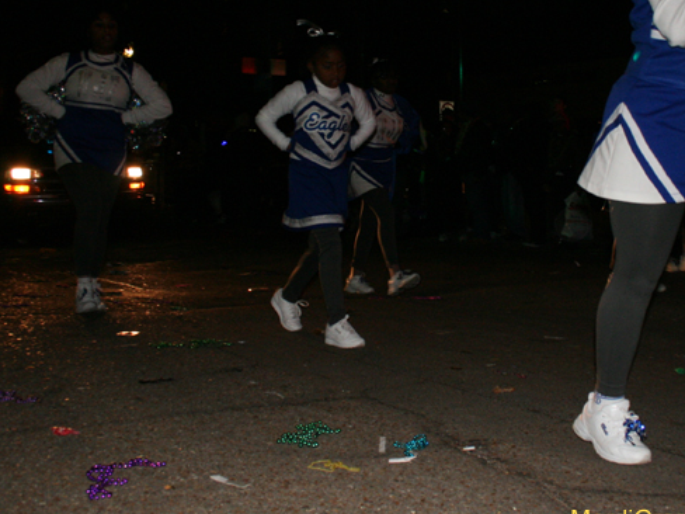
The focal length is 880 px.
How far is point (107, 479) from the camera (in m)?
2.729
